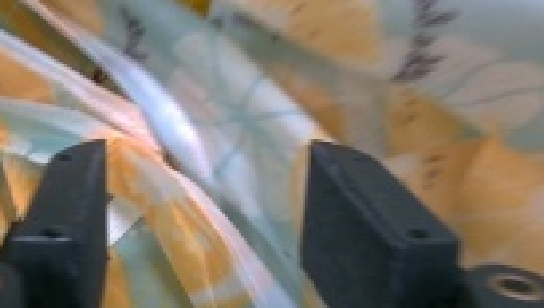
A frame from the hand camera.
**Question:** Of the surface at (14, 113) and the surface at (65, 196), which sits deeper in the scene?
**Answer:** The surface at (14, 113)

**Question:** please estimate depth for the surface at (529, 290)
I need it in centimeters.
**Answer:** 8 cm

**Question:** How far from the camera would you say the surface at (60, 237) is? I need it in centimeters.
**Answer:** 7 cm

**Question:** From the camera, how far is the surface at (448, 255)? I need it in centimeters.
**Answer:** 8 cm

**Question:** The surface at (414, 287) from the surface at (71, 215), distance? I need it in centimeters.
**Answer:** 5 cm

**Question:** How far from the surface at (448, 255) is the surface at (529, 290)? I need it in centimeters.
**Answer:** 1 cm

